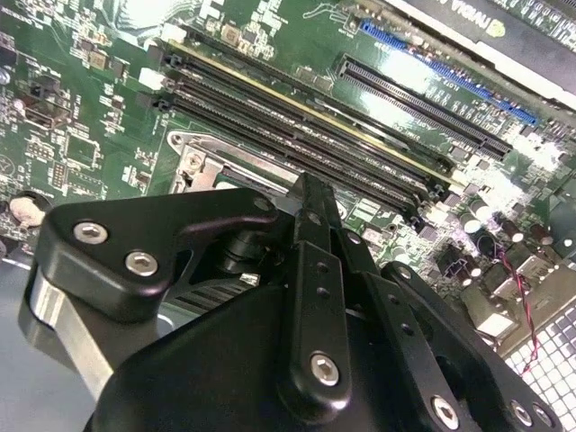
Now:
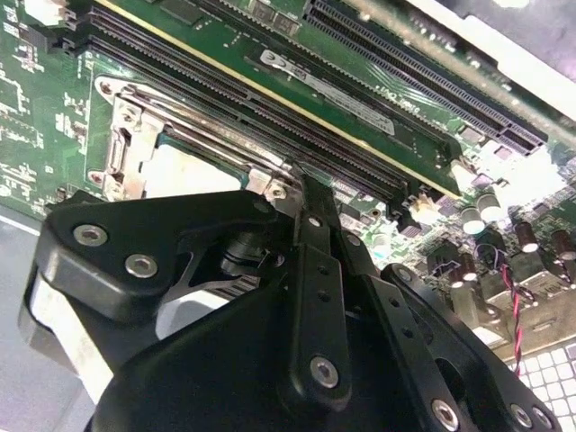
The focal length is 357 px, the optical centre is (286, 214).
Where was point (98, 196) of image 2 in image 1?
hidden
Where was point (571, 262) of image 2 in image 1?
[549, 248]
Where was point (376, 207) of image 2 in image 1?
[393, 222]
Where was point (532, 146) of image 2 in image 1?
[503, 153]
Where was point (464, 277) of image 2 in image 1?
[472, 273]
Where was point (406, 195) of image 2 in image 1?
[419, 203]
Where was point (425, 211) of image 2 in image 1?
[436, 212]
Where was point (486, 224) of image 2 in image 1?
[480, 224]
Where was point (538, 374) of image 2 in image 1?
[551, 342]
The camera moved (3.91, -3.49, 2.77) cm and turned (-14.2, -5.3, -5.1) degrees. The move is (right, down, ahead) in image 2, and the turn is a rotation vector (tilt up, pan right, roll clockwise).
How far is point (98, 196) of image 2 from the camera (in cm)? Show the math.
In image 1: hidden, so can't triangulate
Estimated depth ≈ 18.9 cm
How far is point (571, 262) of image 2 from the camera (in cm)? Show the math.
In image 1: (549, 248)
Lens distortion: small
Corrected for the turn = (549, 248) rotated by (14.2, 5.3, 5.1) degrees = (603, 185)
Disparity in y = 185 − 262 = -77 px
Pixels from centre = 185 − 214 = -29 px
Depth = (focal length × move down − pixels from centre × move ahead) / disparity = (357 × (-3.49) − (-29) × 2.77) / (-77) = (-1245.93 − (-80.33)) / (-77) = -1165.6 / (-77) = 15.1 cm
